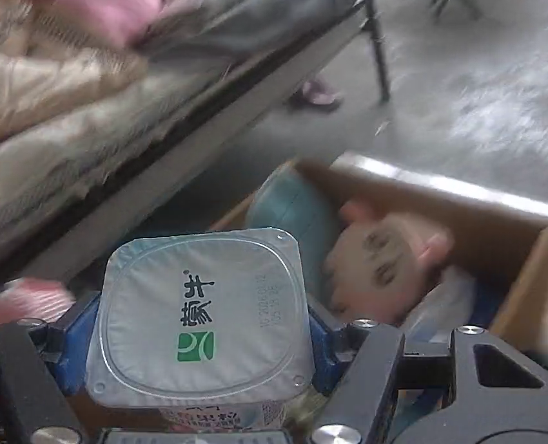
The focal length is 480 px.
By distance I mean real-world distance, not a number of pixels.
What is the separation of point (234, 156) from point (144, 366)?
55.76 inches

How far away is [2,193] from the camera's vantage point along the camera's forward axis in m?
0.651

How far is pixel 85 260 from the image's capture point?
0.872 meters

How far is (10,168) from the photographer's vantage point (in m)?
0.661

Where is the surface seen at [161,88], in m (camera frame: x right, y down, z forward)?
(-0.194, -0.234, 0.804)

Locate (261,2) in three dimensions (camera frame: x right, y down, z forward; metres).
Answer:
(-0.016, -0.465, 0.954)

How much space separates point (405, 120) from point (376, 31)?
0.965 ft

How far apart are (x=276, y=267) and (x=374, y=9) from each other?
1.437 metres

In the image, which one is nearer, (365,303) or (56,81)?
(365,303)

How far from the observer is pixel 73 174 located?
2.349 feet

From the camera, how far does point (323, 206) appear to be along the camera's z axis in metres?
0.486

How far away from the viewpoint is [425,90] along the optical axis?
59.77 inches

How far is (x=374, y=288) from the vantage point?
1.326 feet

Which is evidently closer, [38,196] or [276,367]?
[276,367]

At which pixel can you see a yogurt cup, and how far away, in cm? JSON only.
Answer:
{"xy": [200, 320], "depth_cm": 11.8}

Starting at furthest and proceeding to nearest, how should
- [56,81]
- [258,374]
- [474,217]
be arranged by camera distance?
1. [56,81]
2. [474,217]
3. [258,374]

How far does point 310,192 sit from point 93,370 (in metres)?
0.389

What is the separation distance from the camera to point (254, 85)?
1.062 metres
